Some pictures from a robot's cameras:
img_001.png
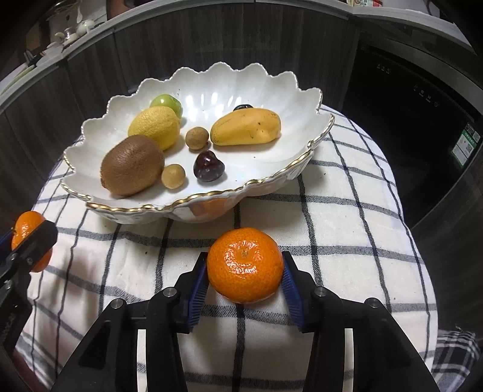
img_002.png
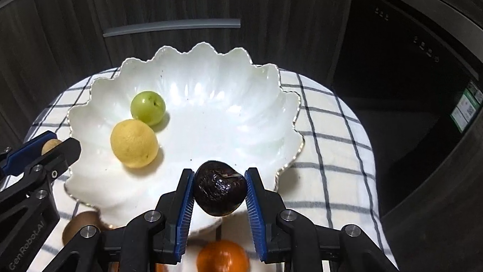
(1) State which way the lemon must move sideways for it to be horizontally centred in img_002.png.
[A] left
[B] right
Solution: [B]
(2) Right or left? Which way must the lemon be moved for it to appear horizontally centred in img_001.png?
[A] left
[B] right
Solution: [B]
